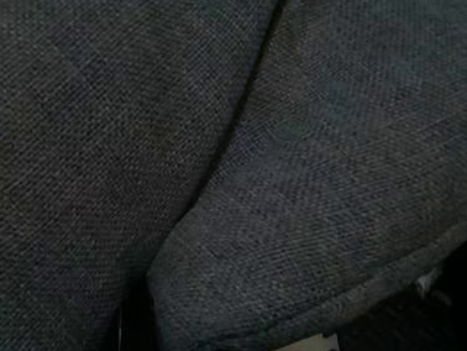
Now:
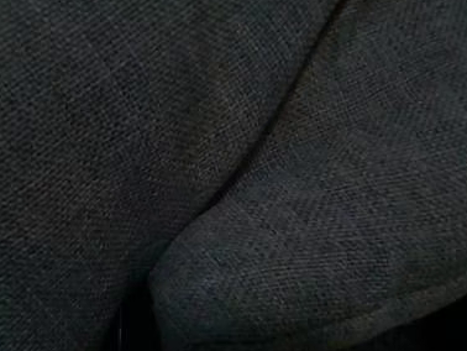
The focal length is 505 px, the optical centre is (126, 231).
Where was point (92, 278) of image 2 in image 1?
moved
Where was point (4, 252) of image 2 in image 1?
moved
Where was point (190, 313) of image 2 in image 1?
moved
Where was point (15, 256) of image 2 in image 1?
moved
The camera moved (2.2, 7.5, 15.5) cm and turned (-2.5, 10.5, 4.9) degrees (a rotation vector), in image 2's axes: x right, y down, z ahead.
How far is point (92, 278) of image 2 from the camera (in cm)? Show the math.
In image 1: it moved, so can't triangulate
Depth by eye ≈ 6.8 cm
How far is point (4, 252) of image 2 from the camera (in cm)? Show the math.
In image 1: it moved, so can't triangulate
Depth by eye ≈ 6.2 cm
